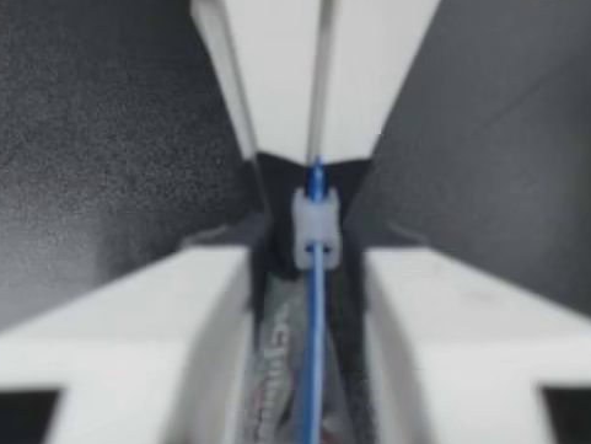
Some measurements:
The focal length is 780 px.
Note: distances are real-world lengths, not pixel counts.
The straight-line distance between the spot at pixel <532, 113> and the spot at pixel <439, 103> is 5 centimetres.
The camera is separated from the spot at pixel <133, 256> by 31 centimetres.
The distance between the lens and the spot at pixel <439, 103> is 36 centimetres.
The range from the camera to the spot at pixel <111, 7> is 36 centimetres.
